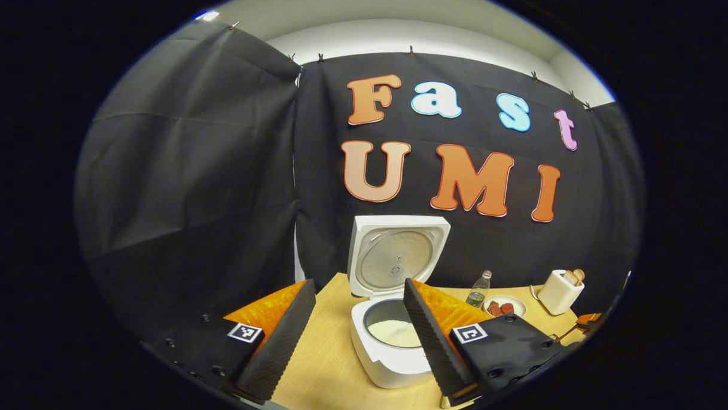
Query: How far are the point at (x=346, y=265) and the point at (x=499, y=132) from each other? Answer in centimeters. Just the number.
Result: 108.3
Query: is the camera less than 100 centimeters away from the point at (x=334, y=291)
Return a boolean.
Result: true
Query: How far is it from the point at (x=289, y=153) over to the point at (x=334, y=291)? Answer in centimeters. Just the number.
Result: 77.4
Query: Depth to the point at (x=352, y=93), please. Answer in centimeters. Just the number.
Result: 81.7
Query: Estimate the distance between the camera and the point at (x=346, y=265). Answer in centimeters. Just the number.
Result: 100.0
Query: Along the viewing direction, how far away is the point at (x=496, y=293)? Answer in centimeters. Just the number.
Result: 60.9
